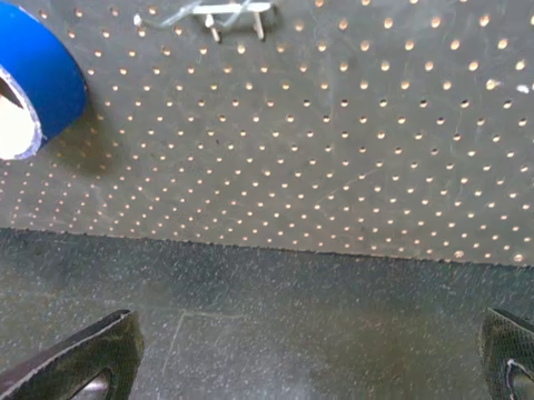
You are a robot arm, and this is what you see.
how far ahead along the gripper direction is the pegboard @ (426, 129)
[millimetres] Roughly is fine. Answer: 169
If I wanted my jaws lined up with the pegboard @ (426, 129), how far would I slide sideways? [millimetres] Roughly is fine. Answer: 76 right
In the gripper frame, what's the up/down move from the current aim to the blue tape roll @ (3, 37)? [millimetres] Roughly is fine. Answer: 59 up
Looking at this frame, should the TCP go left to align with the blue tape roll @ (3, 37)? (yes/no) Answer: Yes
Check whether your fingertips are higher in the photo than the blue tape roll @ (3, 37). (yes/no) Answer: No
